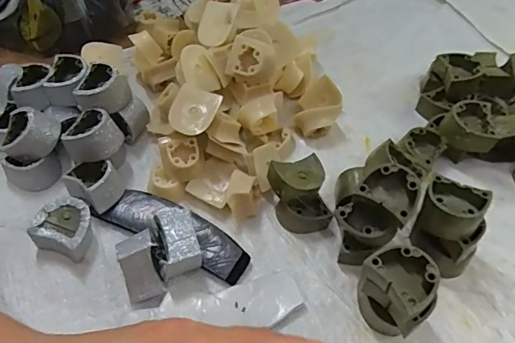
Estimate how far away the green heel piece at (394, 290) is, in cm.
34.2
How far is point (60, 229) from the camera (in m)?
0.397
